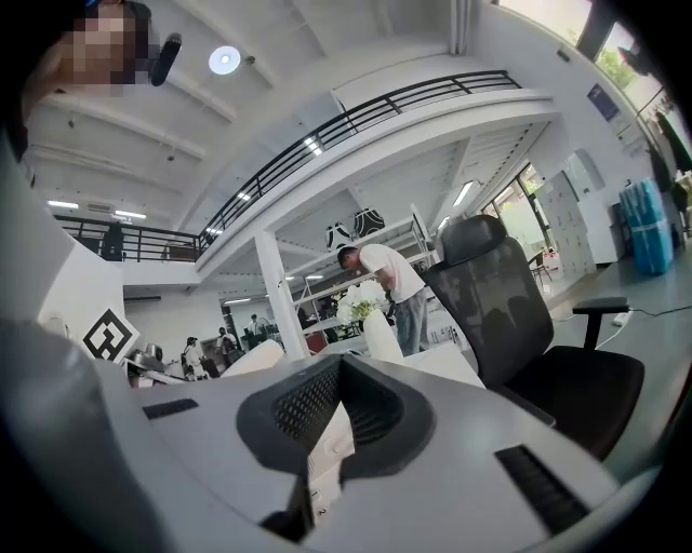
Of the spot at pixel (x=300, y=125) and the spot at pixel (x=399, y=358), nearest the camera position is the spot at pixel (x=399, y=358).
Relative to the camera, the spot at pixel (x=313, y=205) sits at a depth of 2.16 m.
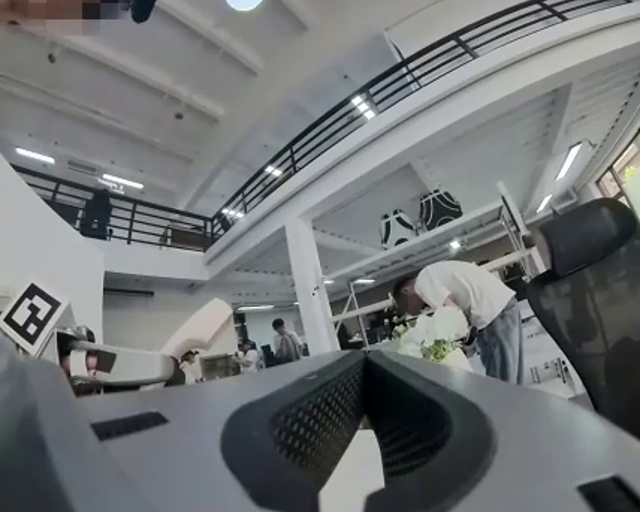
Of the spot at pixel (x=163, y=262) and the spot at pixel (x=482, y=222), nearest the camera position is the spot at pixel (x=482, y=222).
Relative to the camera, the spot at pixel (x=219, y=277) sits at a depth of 4.12 m.
